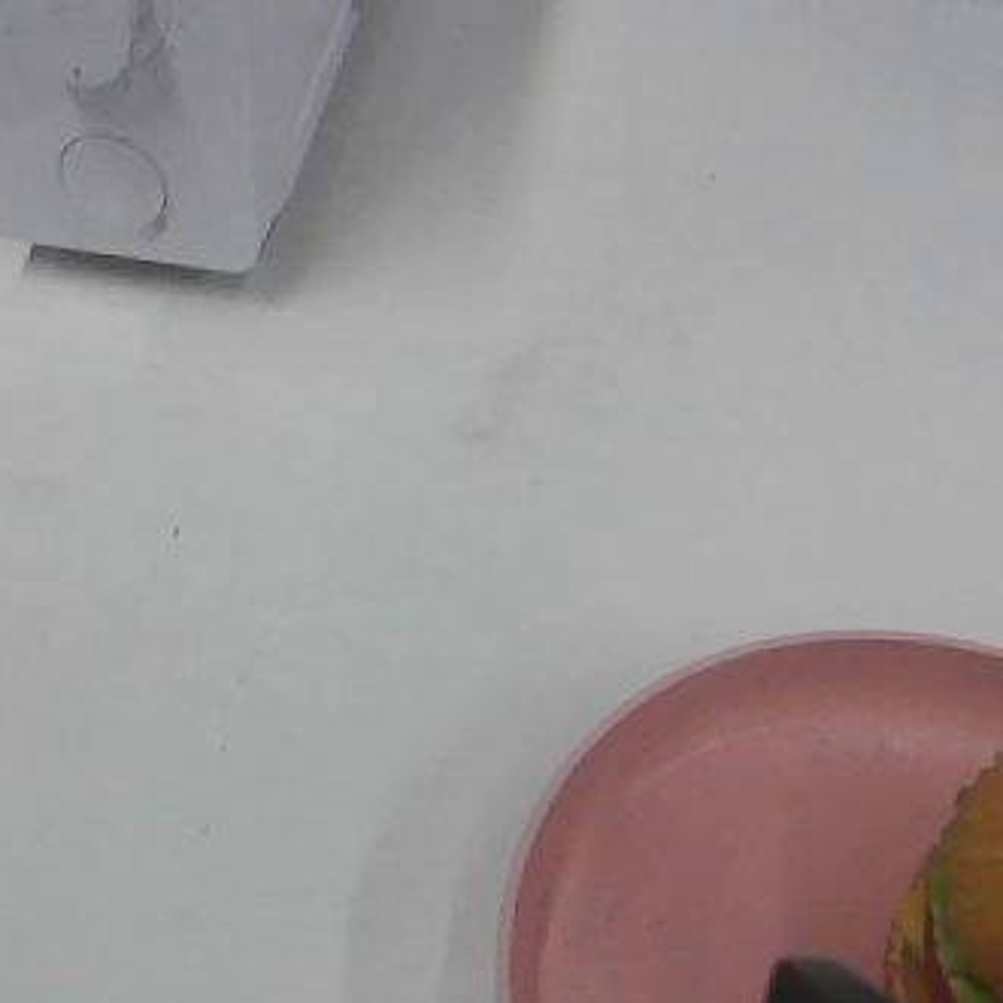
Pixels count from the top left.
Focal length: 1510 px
To fit around the round button at (116,183), the fingers should spread 33 mm.
